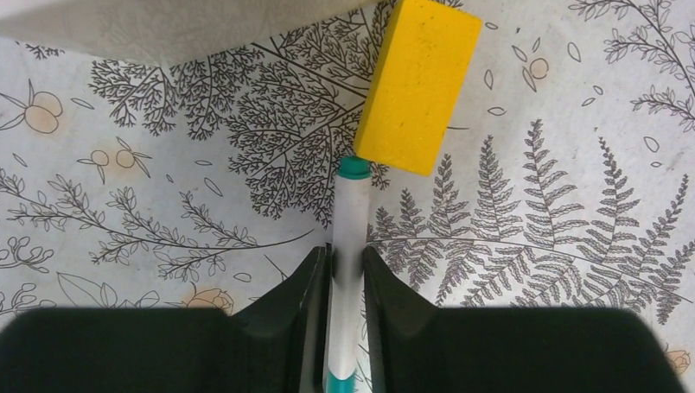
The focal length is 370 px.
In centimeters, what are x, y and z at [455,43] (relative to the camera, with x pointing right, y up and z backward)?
(3.2, 4.5, -11.0)

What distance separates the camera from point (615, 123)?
0.145m

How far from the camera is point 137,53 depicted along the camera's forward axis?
10.3cm

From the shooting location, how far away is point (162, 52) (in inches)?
4.30

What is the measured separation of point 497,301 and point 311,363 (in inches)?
4.33

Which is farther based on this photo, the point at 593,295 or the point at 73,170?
the point at 593,295

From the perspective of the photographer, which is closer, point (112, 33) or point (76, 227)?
point (112, 33)

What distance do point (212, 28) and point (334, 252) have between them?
86mm

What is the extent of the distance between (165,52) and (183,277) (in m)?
0.088

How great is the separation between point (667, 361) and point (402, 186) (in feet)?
0.384

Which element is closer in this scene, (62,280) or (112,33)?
(112,33)

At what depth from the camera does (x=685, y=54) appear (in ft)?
0.459

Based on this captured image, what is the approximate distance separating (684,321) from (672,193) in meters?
0.066

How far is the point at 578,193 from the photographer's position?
152 millimetres

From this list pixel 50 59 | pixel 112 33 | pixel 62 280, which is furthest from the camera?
pixel 62 280

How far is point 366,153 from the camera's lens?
11.8cm

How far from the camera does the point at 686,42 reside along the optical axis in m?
0.139

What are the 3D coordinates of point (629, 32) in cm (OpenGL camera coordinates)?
(10.5, 6.1, -13.7)

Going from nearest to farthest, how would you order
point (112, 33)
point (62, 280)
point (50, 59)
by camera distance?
1. point (112, 33)
2. point (50, 59)
3. point (62, 280)

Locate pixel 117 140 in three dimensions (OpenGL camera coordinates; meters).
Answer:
(-0.084, 0.021, -0.137)

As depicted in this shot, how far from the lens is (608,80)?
5.55 inches

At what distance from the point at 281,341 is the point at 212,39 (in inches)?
3.74

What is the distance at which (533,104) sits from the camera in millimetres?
142
